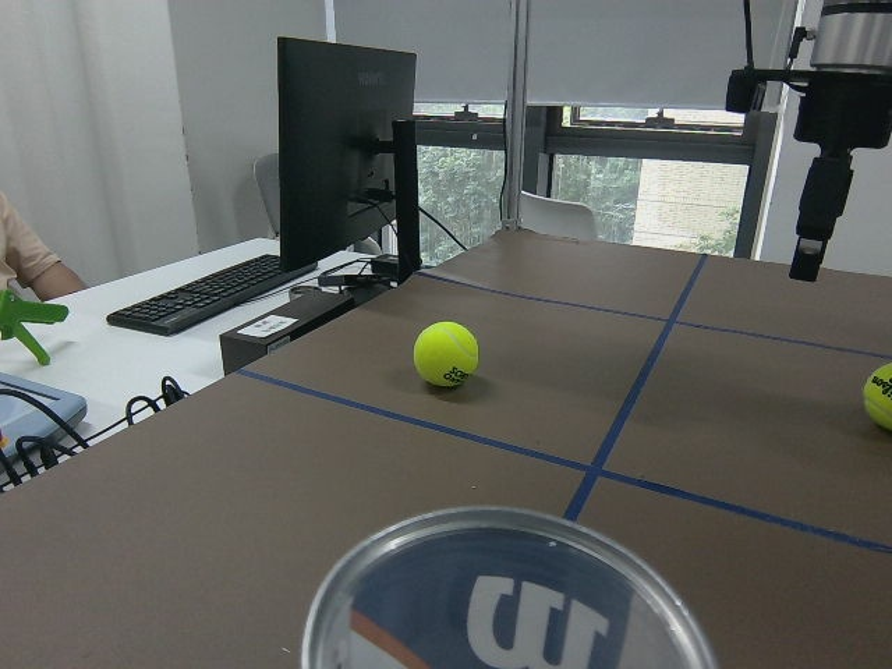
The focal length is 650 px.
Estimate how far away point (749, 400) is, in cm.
66.7
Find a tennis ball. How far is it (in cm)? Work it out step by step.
Pixel: (443, 354)
Endpoints: (446, 322), (446, 386)
Apparent span = 386 - 322 = 64 px
Actual span ≈ 6.6 cm
Depth = focal length × actual span / apparent span = 650 × 6.6 / 64 = 67.0 cm
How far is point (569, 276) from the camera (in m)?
1.054
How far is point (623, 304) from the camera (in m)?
0.935
